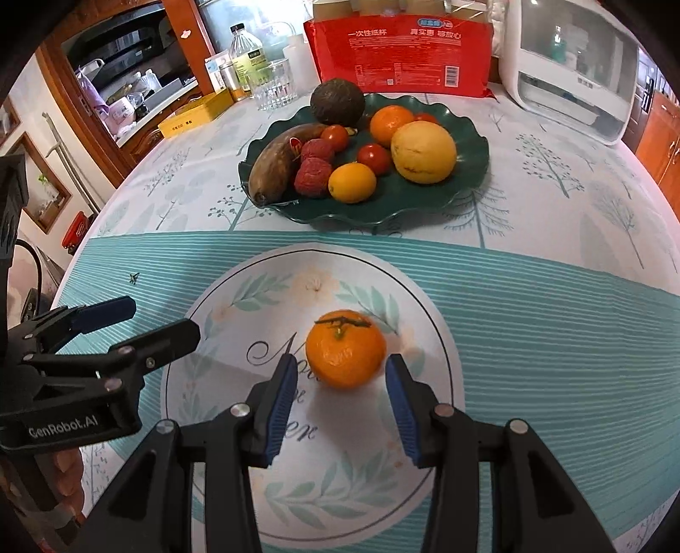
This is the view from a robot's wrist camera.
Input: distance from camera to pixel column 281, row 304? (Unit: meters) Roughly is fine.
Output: 0.17 m
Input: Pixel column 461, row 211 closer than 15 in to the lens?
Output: yep
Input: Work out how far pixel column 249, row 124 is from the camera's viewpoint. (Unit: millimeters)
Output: 346 mm
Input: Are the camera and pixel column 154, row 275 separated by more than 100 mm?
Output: yep
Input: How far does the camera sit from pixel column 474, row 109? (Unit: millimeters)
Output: 276 mm
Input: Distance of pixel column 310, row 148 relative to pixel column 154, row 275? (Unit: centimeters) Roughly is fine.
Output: 19 cm
